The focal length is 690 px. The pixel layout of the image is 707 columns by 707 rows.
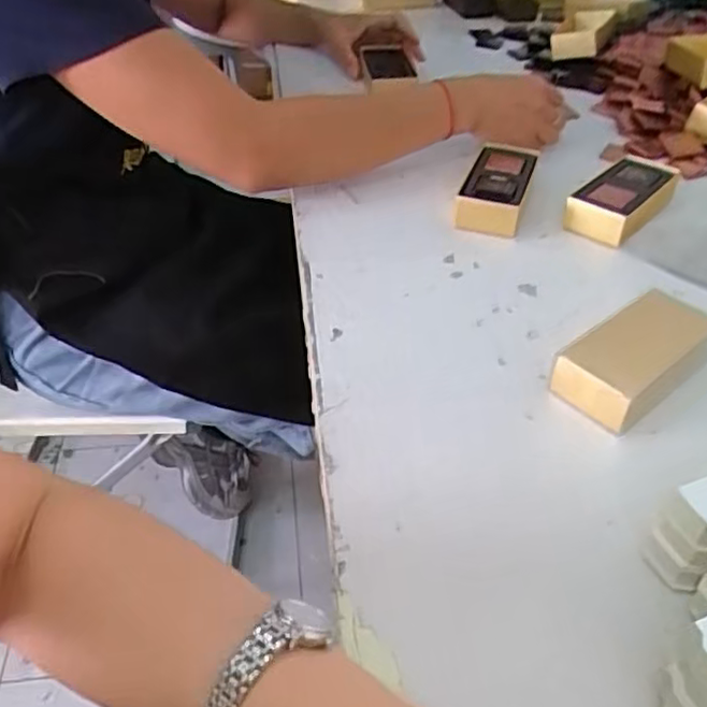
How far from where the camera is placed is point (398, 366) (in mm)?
471

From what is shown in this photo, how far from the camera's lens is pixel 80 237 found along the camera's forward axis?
2.664 ft

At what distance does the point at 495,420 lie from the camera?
0.432 metres

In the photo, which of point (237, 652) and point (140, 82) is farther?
point (140, 82)

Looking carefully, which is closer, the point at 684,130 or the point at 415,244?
the point at 415,244

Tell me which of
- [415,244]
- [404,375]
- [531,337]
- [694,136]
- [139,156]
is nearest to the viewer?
[404,375]

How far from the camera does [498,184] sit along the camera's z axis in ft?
1.985

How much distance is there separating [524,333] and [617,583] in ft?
0.667

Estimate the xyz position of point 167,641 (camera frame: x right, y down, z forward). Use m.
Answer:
(-0.067, 0.103, 0.247)

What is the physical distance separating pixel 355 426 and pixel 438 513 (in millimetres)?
79

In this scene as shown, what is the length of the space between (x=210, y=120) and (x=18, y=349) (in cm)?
37.0

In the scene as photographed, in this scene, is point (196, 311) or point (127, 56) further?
point (196, 311)

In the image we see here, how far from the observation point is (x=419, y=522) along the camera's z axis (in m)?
0.385

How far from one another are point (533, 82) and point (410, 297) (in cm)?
29.0

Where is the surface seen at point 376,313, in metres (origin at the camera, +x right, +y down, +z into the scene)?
(0.017, -0.030, 0.519)

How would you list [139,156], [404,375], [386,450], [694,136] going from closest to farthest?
[386,450]
[404,375]
[694,136]
[139,156]

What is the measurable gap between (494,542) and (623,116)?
590 mm

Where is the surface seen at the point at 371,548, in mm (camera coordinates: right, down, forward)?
(10, 105, 372)

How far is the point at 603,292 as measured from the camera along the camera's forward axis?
546 millimetres

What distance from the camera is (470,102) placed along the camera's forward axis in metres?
0.668

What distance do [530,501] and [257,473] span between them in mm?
939

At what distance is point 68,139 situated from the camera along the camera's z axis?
67.4cm

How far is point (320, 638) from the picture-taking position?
0.247 meters
